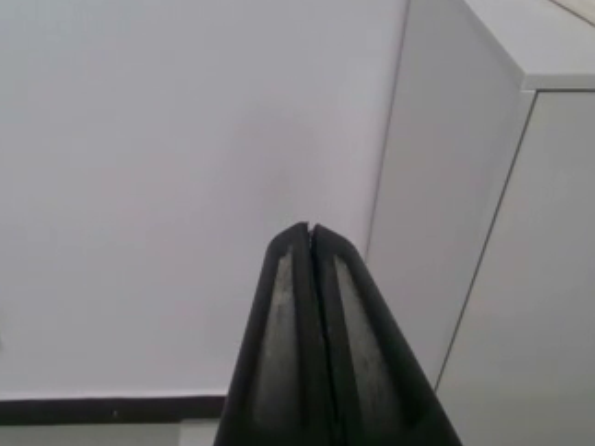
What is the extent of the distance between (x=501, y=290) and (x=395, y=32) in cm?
28.1

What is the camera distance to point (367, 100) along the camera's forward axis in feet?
2.07

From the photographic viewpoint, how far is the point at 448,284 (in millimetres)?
460

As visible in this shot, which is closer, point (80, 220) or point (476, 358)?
point (476, 358)

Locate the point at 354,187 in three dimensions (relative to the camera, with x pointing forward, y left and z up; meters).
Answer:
(0.698, -0.063, 0.040)

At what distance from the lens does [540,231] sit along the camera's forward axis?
1.300 ft

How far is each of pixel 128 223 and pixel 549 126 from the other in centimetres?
49.5

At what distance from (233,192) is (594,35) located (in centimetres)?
40.5

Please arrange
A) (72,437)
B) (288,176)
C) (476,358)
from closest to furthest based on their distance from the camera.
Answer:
1. (476,358)
2. (288,176)
3. (72,437)

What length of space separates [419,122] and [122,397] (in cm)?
63.2

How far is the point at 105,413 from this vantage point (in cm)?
91.8

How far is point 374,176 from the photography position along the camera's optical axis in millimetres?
691

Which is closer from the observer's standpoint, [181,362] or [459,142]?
[459,142]

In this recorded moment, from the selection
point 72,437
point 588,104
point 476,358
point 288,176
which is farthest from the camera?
point 72,437

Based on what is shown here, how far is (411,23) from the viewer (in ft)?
1.82

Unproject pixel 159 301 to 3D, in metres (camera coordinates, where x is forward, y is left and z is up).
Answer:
(0.789, 0.183, -0.103)

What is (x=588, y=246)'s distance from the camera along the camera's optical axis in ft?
1.35

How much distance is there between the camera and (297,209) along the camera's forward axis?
2.324ft

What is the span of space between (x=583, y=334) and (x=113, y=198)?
0.49 metres

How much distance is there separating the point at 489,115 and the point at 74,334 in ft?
2.12

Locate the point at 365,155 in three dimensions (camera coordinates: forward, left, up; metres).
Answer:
(0.672, -0.073, 0.072)

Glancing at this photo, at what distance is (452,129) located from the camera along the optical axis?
0.45 metres

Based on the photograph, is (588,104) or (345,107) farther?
(345,107)
